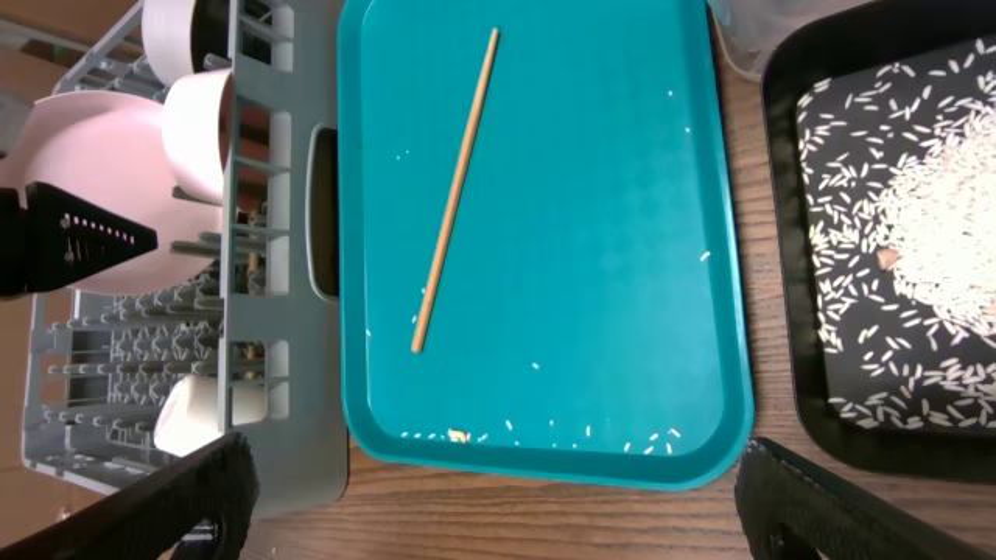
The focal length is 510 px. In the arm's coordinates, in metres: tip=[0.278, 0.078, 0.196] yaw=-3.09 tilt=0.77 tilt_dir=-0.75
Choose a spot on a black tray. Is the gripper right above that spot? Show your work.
Black tray: at (890, 30)
Going straight down, the gripper lands at: (711, 378)
Offset right in the image ~ 0.081 m
Offset up in the image ~ 0.152 m
Image right, in the arm's axes = (cos(yaw), sin(yaw)) = (cos(-3.09), sin(-3.09)) = (-0.999, -0.052)
Image up, in the arm's axes = (-sin(yaw), cos(yaw)) = (0.052, -0.999)
Move = offset right * image right + offset up * image up = 0.081 * (-0.999, -0.052) + 0.152 * (0.052, -0.999) = (-0.073, -0.156) m
Target = tip + move = (0.278, 0.078) + (-0.073, -0.156) = (0.205, -0.078) m
Length of the move = sqrt((-0.073)**2 + (-0.156)**2) = 0.172 m
Lined up (within 0.02 m)? 0.172 >= 0.02, so no
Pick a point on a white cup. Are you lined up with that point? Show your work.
White cup: at (189, 430)
Going straight down, the gripper lands at: (711, 378)
Offset right in the image ~ -0.335 m
Offset up in the image ~ -0.050 m
Image right, in the arm's axes = (cos(yaw), sin(yaw)) = (cos(-3.09), sin(-3.09)) = (-0.999, -0.052)
Image up, in the arm's axes = (-sin(yaw), cos(yaw)) = (0.052, -0.999)
Move = offset right * image right + offset up * image up = -0.335 * (-0.999, -0.052) + (-0.050) * (0.052, -0.999) = (0.332, 0.067) m
Target = tip + move = (0.278, 0.078) + (0.332, 0.067) = (0.610, 0.145) m
Length of the move = sqrt(0.332**2 + 0.067**2) = 0.339 m
Lined up (within 0.02 m)? 0.339 >= 0.02, so no
